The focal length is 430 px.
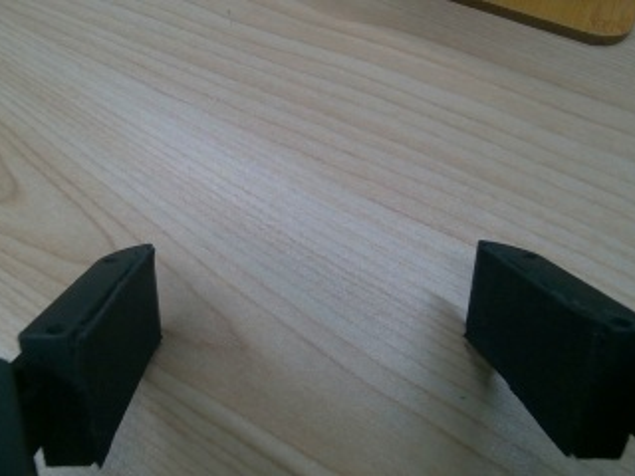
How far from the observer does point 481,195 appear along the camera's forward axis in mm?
129

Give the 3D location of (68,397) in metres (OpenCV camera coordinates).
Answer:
(-0.035, 0.022, 0.057)

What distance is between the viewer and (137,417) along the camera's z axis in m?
0.09

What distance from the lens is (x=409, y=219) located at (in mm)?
123

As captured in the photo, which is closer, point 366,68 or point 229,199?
point 229,199

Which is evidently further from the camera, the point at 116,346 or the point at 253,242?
the point at 253,242

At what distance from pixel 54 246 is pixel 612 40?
200mm

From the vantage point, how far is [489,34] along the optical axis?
16.6 centimetres

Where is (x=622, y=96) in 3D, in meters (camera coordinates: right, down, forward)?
(0.102, -0.048, 0.154)

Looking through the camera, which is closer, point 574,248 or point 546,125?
point 574,248

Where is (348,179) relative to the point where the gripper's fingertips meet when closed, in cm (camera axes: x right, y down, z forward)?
(1.0, -2.4, 1.5)

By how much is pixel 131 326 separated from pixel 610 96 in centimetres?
16.6

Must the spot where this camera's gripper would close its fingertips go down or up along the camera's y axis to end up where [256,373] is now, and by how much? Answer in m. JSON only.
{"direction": "down", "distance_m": 0.025}

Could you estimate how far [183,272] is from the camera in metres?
0.11

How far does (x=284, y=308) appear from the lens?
0.350 feet

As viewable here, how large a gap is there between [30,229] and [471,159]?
12.9cm

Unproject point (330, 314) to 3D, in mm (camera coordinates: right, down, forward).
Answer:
(3, 19, 107)

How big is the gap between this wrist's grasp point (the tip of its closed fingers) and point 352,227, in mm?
16

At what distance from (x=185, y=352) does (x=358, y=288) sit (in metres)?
0.04

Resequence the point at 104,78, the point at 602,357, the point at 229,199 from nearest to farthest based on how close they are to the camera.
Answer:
the point at 602,357 < the point at 229,199 < the point at 104,78

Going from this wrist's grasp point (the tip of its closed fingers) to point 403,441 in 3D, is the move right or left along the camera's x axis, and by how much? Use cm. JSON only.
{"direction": "right", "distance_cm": 2.0}

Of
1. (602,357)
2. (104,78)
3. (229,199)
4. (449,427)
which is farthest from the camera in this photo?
(104,78)

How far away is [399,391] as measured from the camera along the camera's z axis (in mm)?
100

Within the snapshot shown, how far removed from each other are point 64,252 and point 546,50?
0.17 meters

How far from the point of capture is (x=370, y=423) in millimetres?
96

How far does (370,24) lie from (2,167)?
13.5 centimetres

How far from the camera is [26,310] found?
100 millimetres
